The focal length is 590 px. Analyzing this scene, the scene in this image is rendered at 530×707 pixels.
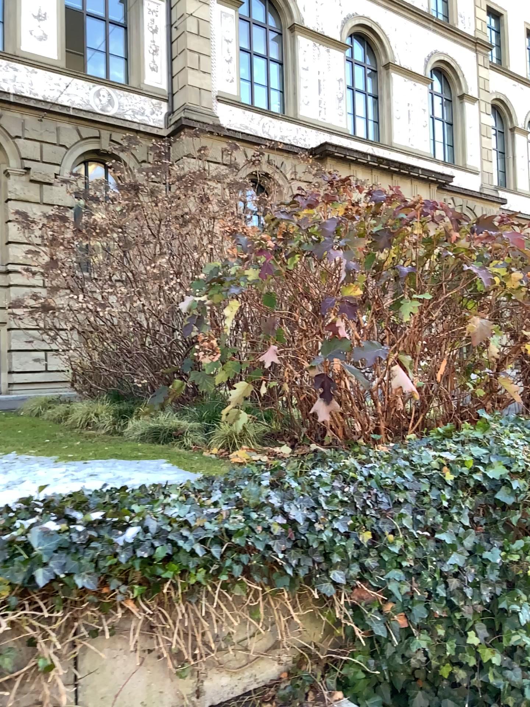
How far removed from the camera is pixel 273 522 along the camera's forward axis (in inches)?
74.3

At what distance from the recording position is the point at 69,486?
227 cm

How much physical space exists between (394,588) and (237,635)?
554mm

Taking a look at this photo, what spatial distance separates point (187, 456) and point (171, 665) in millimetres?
2412

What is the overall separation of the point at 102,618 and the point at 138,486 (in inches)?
26.8

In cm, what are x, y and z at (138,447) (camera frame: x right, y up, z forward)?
(-99, -80, 459)

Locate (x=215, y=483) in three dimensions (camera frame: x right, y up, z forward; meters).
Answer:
(-0.18, -0.52, 2.23)

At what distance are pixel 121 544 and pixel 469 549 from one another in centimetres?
134

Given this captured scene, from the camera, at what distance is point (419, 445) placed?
272cm

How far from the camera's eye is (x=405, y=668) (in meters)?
2.03

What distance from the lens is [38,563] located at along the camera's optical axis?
151 cm

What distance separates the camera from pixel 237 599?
5.94 feet

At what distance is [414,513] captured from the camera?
86.2 inches

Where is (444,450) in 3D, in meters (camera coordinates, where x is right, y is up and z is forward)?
(0.81, -0.47, 2.62)

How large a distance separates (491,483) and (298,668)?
44.6 inches

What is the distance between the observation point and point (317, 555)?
1.94 meters

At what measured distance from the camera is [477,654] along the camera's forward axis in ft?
7.02
